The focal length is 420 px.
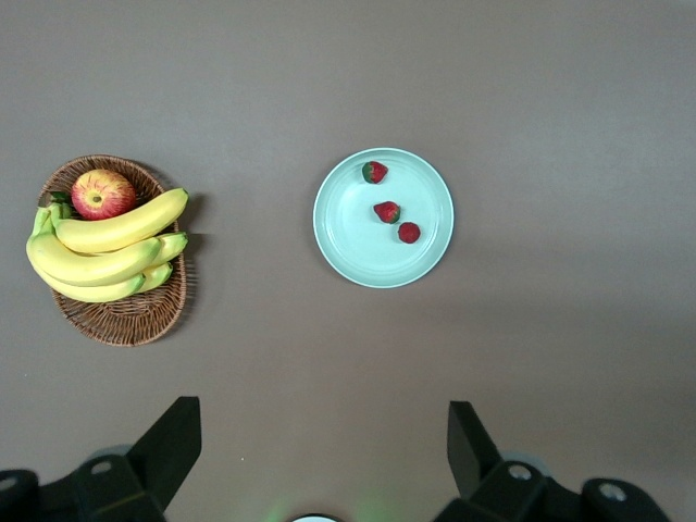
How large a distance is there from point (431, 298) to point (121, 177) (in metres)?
0.473

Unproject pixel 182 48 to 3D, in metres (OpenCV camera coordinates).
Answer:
(-0.237, -0.304, 0.584)

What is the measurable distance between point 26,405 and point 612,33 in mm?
1053

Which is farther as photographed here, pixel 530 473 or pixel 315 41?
pixel 315 41

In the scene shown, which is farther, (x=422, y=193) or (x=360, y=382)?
(x=360, y=382)

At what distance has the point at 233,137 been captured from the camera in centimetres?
60.6

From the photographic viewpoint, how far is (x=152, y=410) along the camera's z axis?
68.5cm

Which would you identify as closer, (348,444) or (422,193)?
(422,193)

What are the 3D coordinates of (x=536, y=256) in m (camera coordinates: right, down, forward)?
(0.278, -0.014, 0.631)

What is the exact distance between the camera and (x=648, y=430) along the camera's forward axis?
26.64 inches

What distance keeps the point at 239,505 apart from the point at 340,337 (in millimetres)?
348

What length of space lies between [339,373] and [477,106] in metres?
0.449

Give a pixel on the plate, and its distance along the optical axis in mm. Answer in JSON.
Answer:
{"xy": [355, 245], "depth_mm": 626}

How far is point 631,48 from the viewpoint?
578 millimetres

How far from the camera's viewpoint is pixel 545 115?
0.595 m

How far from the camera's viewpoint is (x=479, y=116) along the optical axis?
596 mm

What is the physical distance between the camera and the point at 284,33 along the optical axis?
579 millimetres

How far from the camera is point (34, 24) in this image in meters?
0.580
